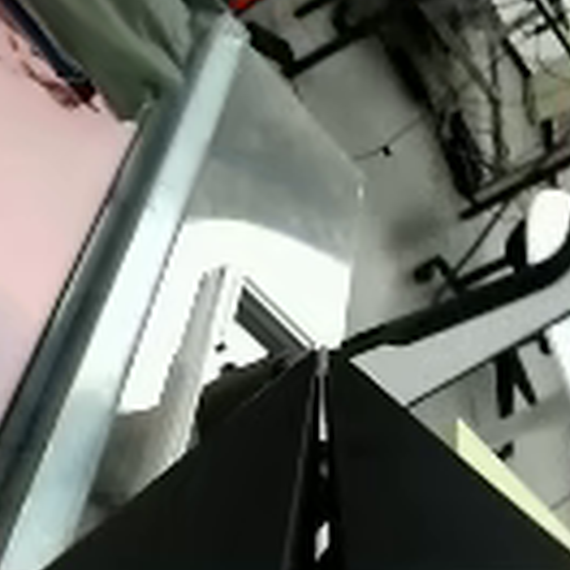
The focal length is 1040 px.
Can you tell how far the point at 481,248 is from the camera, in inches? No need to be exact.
153
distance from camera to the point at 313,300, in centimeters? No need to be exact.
108
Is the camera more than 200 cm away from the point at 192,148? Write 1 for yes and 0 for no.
0
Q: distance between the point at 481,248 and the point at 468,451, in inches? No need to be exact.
112
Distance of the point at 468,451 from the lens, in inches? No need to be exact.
44
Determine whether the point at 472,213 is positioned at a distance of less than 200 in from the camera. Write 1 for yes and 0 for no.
1
